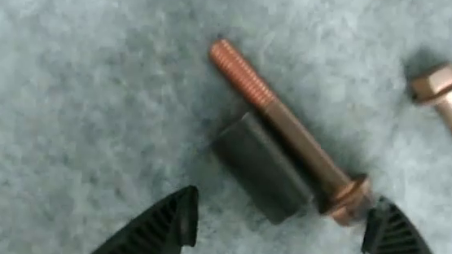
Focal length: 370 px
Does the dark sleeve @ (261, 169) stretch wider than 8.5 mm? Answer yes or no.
Yes.
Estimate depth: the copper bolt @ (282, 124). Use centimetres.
11.8 cm.
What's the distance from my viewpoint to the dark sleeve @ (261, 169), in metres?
0.111 m.
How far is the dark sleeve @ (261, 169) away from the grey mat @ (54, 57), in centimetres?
7.7 cm.
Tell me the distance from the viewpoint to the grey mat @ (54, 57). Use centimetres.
12.1 cm.
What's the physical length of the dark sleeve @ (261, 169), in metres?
0.033 m.
